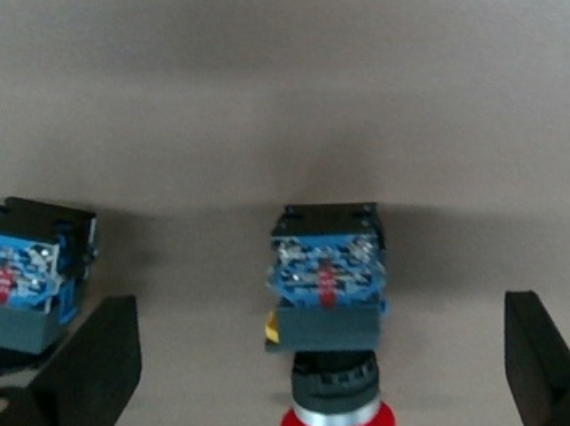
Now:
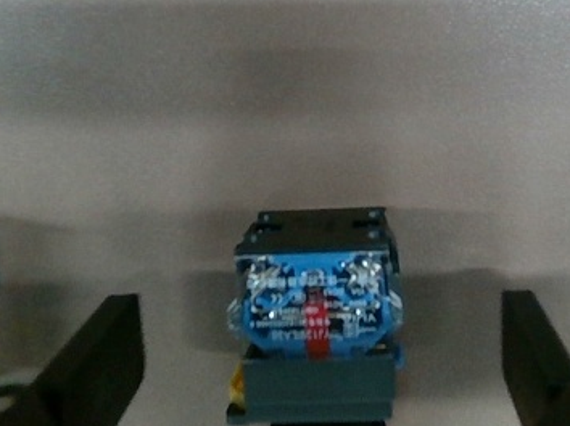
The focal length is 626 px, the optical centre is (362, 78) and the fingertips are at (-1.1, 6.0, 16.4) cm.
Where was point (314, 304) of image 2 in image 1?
[325, 270]
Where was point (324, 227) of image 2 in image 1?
[332, 217]
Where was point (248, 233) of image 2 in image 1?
[279, 222]
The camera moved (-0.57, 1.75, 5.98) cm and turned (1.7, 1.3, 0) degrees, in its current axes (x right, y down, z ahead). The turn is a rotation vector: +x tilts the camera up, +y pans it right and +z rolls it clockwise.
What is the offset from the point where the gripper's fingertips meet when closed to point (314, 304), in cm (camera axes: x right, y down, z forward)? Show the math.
Match in image 1: (325, 270)
Lens distortion: small
Without the rotation = (325, 270) rotated by (-1.7, -1.3, 0) degrees = (310, 291)
Shift in y = 291 - 304 = -13 px
Pixels from centre = 291 - 78 = 213 px
Depth = (focal length * move down - pixels from centre * move ahead) / shift = (626 * 1.75 - 213 * 5.98) / (-13) = (1095.5 - 1273.74) / (-13) = -178.24 / (-13) = 13.7 cm
Right of the camera = (x - centre x) * depth / focal length = (314 - 362) * 13.7 / 626 = -1.1 cm
Down from the camera = (y - centre y) * depth / focal length = (304 - 78) * 13.7 / 626 = 4.9 cm
Offset = (right, down, depth) - fingertips = (-1.1, 4.9, 13.7) - (-1.1, 6.0, 16.4) = (0.0, -1.1, -2.7) cm
Between the fingers? maybe
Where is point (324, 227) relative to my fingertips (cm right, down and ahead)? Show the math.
Match in image 1: (332, 217)
Lens distortion: small
Without the rotation = (332, 217) rotated by (-1.7, -1.3, 0) degrees = (317, 237)
Shift in y = 237 - 227 = 10 px
Pixels from centre = 237 - 78 = 159 px
Depth = (focal length * move down - pixels from centre * move ahead) / shift = (626 * 1.75 - 159 * 5.98) / 10 = (1095.5 - 950.82) / 10 = 144.68 / 10 = 14.5 cm
Right of the camera = (x - centre x) * depth / focal length = (324 - 362) * 14.5 / 626 = -0.9 cm
Down from the camera = (y - centre y) * depth / focal length = (227 - 78) * 14.5 / 626 = 3.5 cm
Offset = (right, down, depth) - fingertips = (-0.9, 3.5, 14.5) - (-1.1, 6.0, 16.4) = (0.2, -2.5, -1.9) cm
Between the fingers? no
